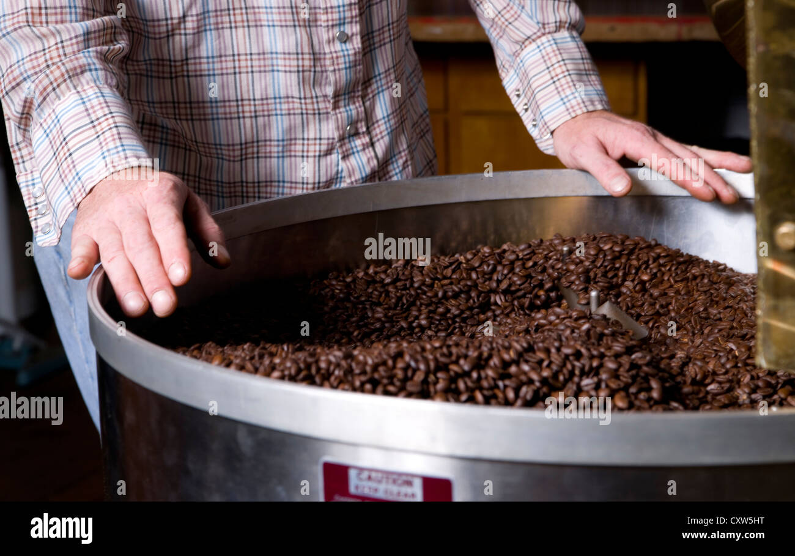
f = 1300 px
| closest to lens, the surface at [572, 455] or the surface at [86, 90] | The surface at [572, 455]. |
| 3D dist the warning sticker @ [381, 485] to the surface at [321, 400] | 7.9 centimeters. |
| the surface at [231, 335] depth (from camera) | 131.5 centimeters. |
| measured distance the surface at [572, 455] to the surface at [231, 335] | 49.6 centimeters. |
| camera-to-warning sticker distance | 96.4 centimeters. |
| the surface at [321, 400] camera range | 95.4 centimeters. |
